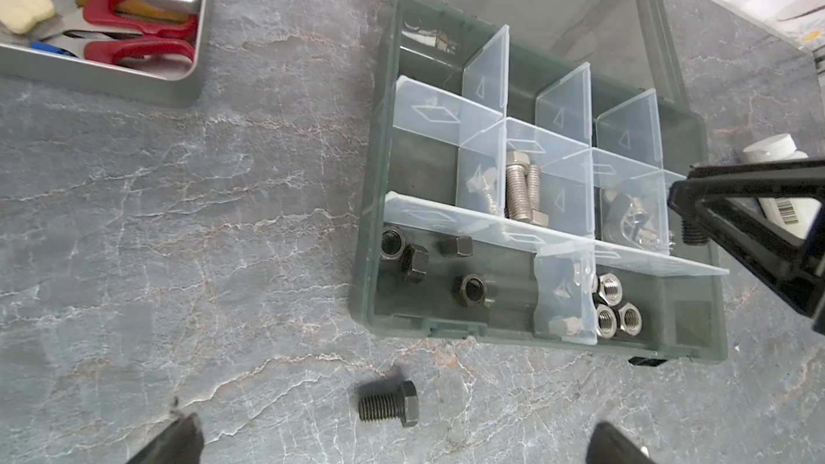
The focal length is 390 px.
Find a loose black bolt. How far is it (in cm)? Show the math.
Location: (387, 403)
Edges: (358, 404), (418, 404)
Apparent span = 418 - 358 = 60 px
True span ≈ 3.4 cm
Depth = focal length * true span / apparent span = 390 * 3.4 / 60 = 22.1 cm
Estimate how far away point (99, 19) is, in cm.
20.4
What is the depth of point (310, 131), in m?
0.25
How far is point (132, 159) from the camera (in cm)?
20.7
